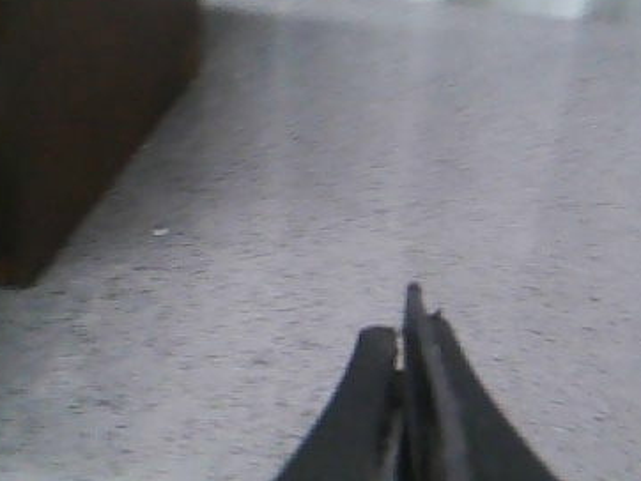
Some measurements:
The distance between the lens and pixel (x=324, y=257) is 443 mm.
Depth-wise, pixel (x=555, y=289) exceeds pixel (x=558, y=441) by 80 mm.
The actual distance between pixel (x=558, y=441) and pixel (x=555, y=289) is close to 100 mm.
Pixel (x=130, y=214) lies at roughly 464 mm from the camera.
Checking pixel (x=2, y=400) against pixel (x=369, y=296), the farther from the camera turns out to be pixel (x=369, y=296).
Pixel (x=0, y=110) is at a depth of 358 mm.
